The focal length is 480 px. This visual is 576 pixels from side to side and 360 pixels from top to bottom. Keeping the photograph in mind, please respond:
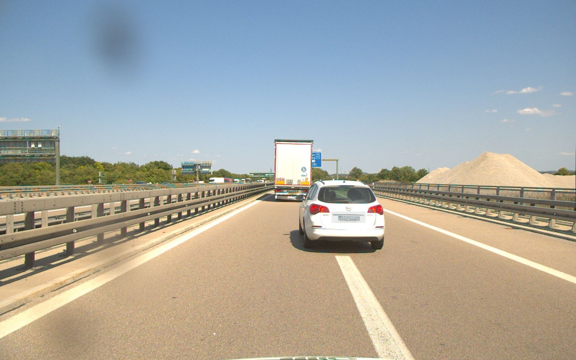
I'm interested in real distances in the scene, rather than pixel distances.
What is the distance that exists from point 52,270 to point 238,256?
3325 mm

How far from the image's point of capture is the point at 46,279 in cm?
694

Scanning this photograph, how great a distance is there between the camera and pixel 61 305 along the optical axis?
582 centimetres

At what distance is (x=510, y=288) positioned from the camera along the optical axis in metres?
6.99

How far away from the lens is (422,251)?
34.4ft

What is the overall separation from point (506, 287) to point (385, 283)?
1.72 m

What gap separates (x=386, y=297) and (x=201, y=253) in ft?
15.3

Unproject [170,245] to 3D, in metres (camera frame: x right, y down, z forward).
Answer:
(-2.77, 1.48, 10.96)

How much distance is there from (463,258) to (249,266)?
14.1 feet

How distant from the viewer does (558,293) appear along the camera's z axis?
6.72 metres

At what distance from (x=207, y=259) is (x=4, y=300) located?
3.95m

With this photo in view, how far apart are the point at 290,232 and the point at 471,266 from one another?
616 cm

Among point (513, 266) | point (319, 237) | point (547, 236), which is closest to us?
point (513, 266)

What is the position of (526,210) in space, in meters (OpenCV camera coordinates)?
(8.06, 1.09, 16.74)

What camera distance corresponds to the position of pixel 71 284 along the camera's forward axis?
690 centimetres

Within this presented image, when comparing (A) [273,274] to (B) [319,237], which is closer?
(A) [273,274]

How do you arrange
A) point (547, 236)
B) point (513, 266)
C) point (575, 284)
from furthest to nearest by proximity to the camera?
point (547, 236)
point (513, 266)
point (575, 284)

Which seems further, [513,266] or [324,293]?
[513,266]

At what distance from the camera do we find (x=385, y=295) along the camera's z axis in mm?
6518

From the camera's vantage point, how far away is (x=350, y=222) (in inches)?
370

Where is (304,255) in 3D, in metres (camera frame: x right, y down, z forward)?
(0.24, 1.50, 9.75)

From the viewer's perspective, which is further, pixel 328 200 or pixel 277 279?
pixel 328 200

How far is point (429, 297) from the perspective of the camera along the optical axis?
6480 millimetres
